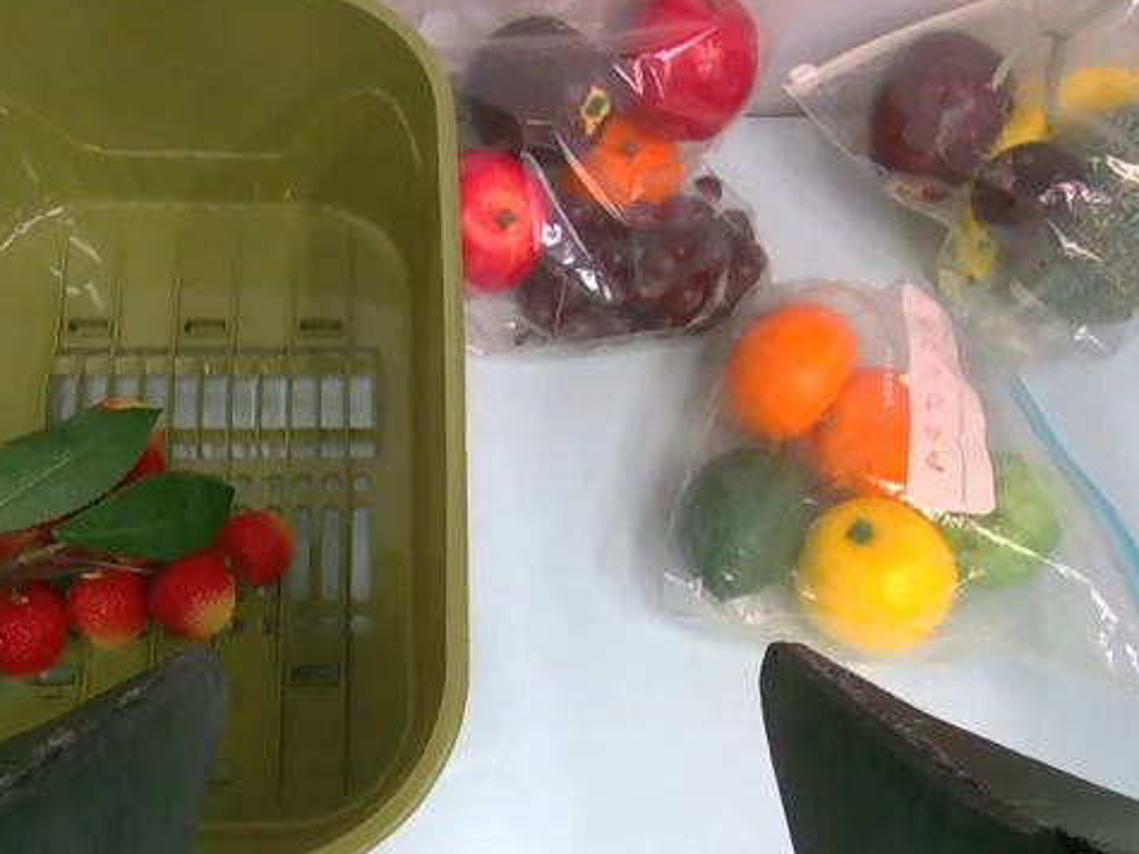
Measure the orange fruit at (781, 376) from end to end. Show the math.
True span ≈ 7.7 cm
Edges: (746, 430), (827, 308)
Apparent span = sqrt((827 - 746)^2 + (430 - 308)^2) = 146 px
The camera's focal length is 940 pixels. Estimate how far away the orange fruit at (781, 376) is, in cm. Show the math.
Depth = focal length * true span / apparent span = 940 * 7.7 / 146 = 49.6 cm
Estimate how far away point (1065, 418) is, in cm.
57.2
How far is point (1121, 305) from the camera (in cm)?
50.8
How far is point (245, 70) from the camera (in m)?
0.457
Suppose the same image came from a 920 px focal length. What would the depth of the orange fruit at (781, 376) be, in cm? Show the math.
Depth = focal length * true span / apparent span = 920 * 7.7 / 146 = 48.5 cm
